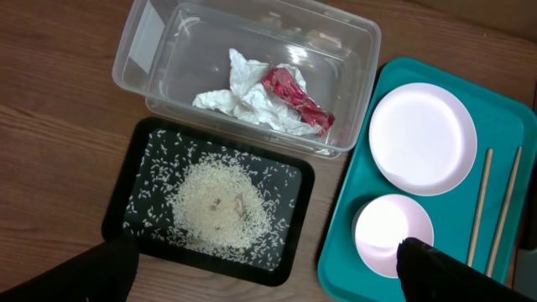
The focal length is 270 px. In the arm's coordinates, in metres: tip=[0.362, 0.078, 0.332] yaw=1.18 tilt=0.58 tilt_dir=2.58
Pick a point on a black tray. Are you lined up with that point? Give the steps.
Black tray: at (153, 247)
Spot straight below the gripper: (244, 196)
Error right in the image ≈ -0.135 m
Error up in the image ≈ -0.076 m
Image right, in the arm's axes = (cos(yaw), sin(yaw)) = (cos(1.18), sin(1.18)) = (0.381, 0.925)
Image up, in the arm's axes = (-sin(yaw), cos(yaw)) = (-0.925, 0.381)
Move = error right × image right + error up × image up = -0.135 × (0.381, 0.925) + (-0.076) × (-0.925, 0.381) = (0.019, -0.154) m
New position = tip + move = (0.362, 0.078) + (0.019, -0.154) = (0.381, -0.076) m
Distance to move = √(0.019² + (-0.154)²) = 0.155 m
Lined up (within 0.02 m)? 0.155 ≥ 0.02, so no
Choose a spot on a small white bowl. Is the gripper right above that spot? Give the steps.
Small white bowl: at (392, 219)
Spot straight below the gripper: (244, 196)
Error right in the image ≈ 0.241 m
Error up in the image ≈ -0.036 m
Image right, in the arm's axes = (cos(yaw), sin(yaw)) = (cos(1.18), sin(1.18)) = (0.381, 0.925)
Image up, in the arm's axes = (-sin(yaw), cos(yaw)) = (-0.925, 0.381)
Move = error right × image right + error up × image up = 0.241 × (0.381, 0.925) + (-0.036) × (-0.925, 0.381) = (0.125, 0.209) m
New position = tip + move = (0.362, 0.078) + (0.125, 0.209) = (0.487, 0.287) m
Distance to move = √(0.125² + 0.209²) = 0.244 m
Lined up (within 0.02 m)? 0.244 ≥ 0.02, so no
